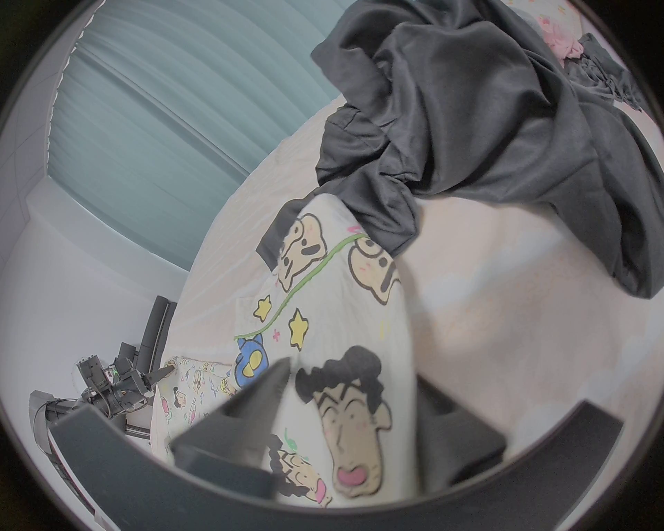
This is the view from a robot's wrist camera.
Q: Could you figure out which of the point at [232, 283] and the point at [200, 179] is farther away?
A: the point at [200, 179]
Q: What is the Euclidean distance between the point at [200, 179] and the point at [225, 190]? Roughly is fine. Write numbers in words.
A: two hundred twenty-eight millimetres
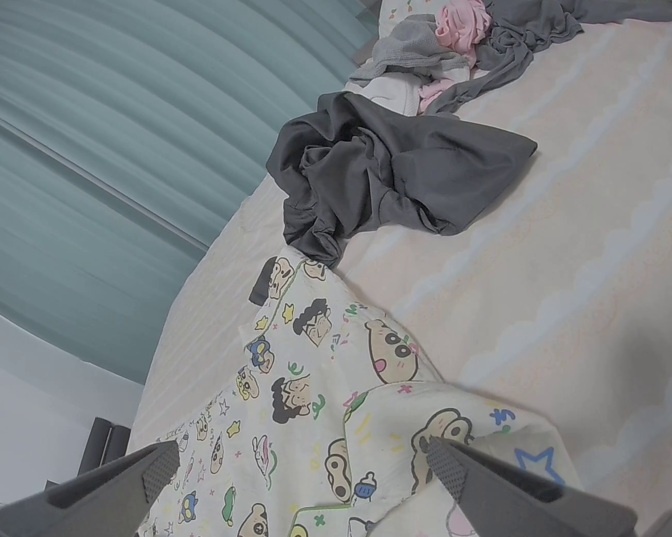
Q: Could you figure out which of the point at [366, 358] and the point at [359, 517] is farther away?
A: the point at [366, 358]
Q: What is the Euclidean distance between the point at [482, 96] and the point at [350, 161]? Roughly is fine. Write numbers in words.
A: two hundred four millimetres
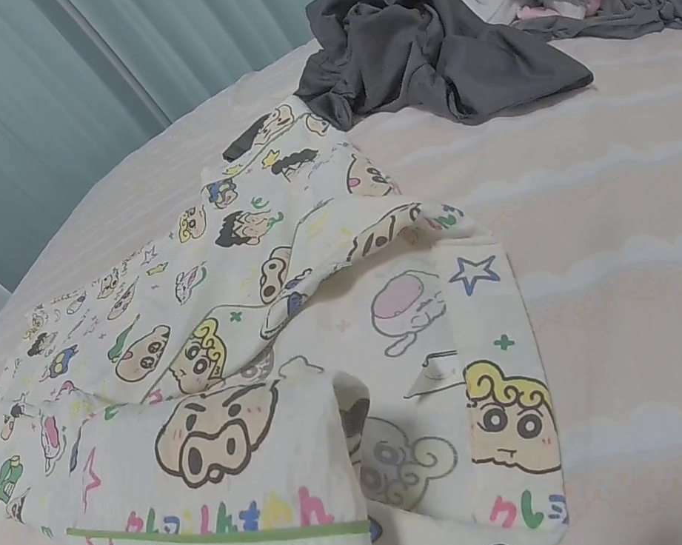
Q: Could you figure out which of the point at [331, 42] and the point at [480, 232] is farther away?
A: the point at [331, 42]
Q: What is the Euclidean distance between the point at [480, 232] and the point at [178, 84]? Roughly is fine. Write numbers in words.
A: one thousand five hundred eighty-five millimetres
